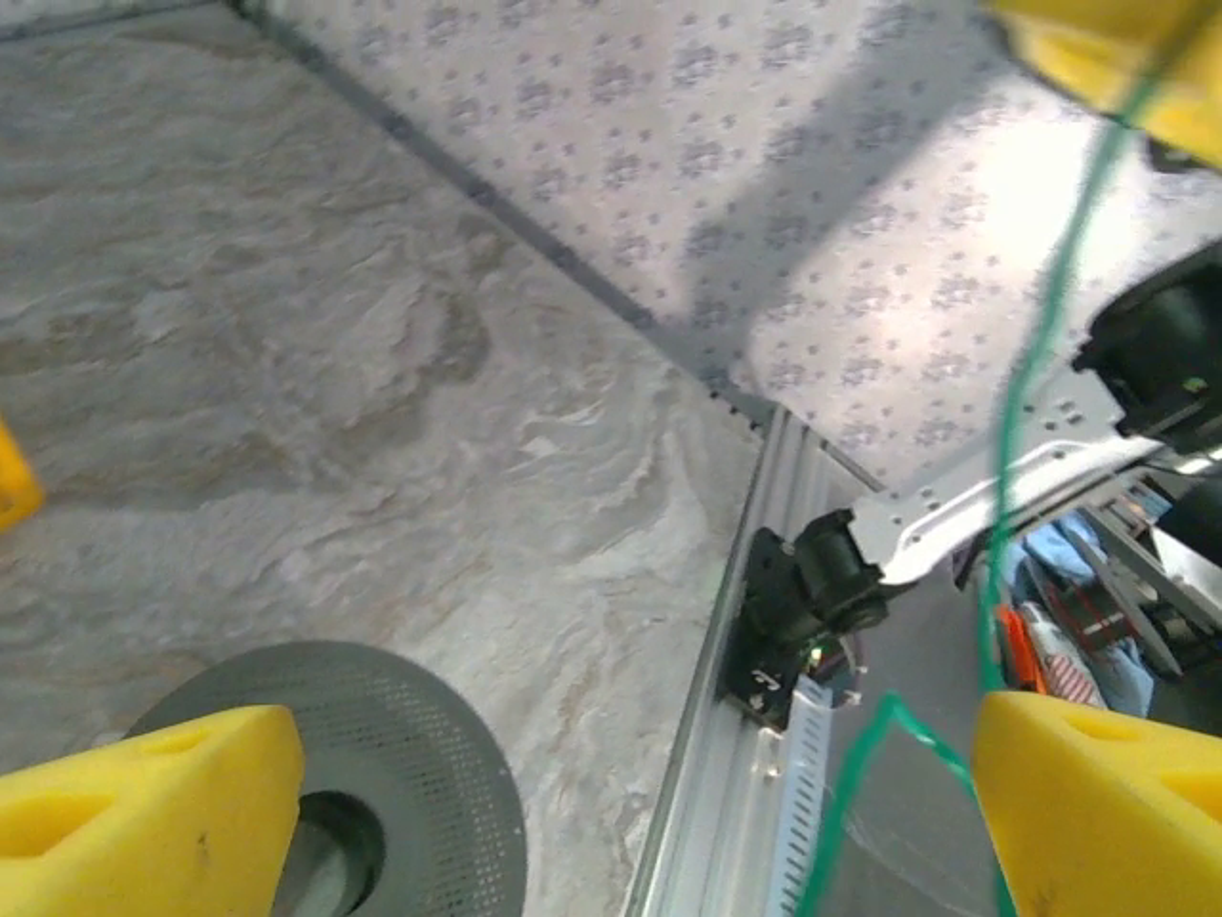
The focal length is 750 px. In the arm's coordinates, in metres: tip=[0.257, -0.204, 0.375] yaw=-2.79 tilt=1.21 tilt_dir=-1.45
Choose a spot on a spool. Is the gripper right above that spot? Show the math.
Spool: at (413, 755)
Where the gripper would land: below the picture
Error right in the picture: about 0.058 m
Error up in the picture: about 0.093 m
Picture right, in the arm's axes = (cos(yaw), sin(yaw)) = (cos(-2.79), sin(-2.79)) = (-0.939, -0.344)
Picture up, in the arm's axes = (-sin(yaw), cos(yaw)) = (0.344, -0.939)
Move = error right * picture right + error up * picture up = 0.058 * (-0.939, -0.344) + 0.093 * (0.344, -0.939) = (-0.022, -0.107) m
Goal = tip + move = (0.257, -0.204) + (-0.022, -0.107) = (0.235, -0.311) m
Distance to move = sqrt((-0.022)^2 + (-0.107)^2) = 0.109 m
Lined up (within 0.02 m)? 0.109 >= 0.02, so no
